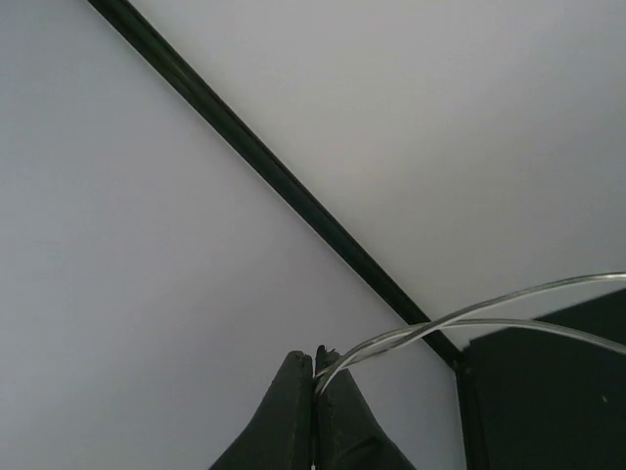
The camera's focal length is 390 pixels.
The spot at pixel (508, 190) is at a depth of 58.7 cm.
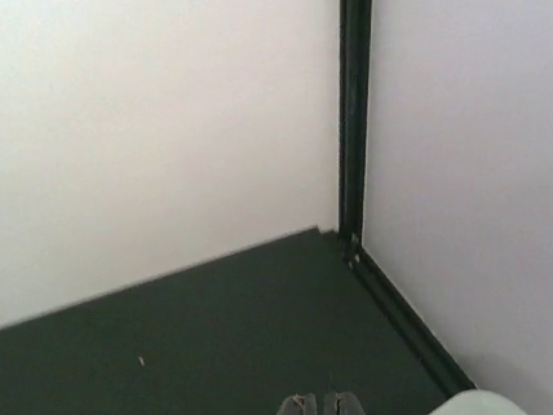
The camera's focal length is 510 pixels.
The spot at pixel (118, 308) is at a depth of 71.2 cm.
